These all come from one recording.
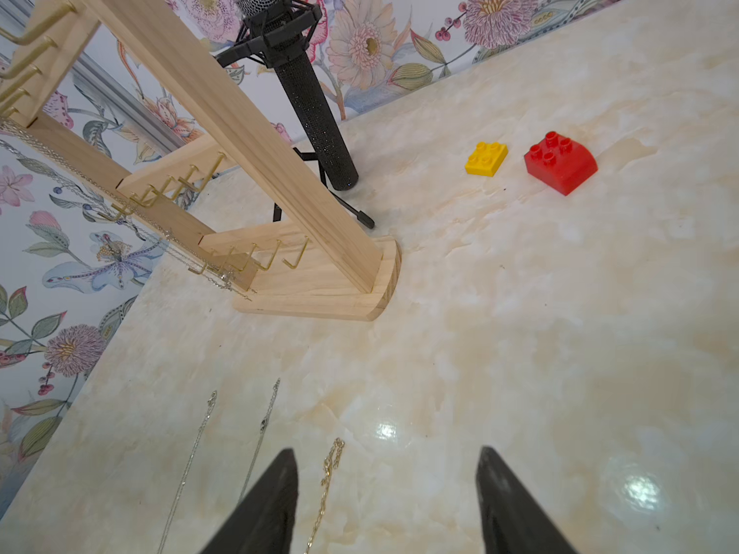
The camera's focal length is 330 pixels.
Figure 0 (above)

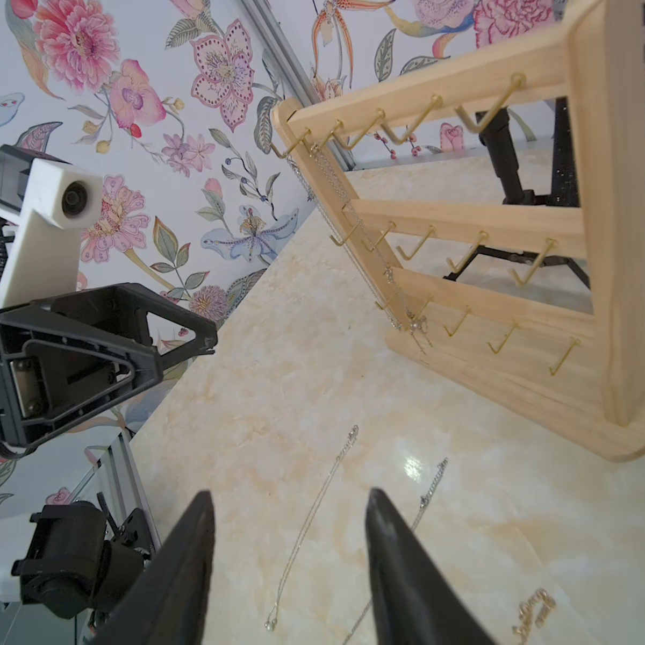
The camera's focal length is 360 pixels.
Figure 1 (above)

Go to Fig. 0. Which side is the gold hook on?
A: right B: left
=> B
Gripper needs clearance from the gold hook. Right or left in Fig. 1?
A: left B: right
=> A
